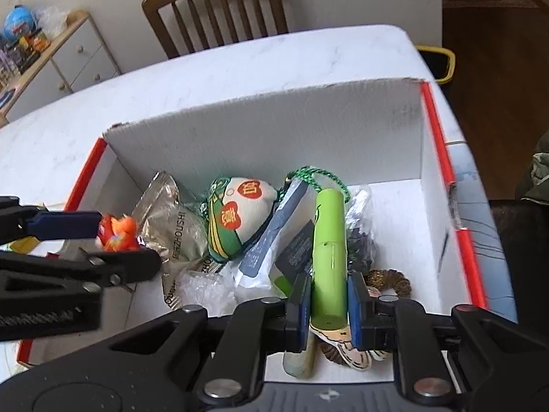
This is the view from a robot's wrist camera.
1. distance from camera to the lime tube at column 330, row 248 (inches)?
5.9 in or so.
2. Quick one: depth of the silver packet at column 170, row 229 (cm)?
It's about 28.3 cm away.
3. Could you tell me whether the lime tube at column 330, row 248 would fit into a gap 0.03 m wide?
yes
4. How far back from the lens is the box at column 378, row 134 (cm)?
About 27.7 cm.
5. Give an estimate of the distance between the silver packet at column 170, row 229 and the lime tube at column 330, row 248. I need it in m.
It's about 0.189 m.
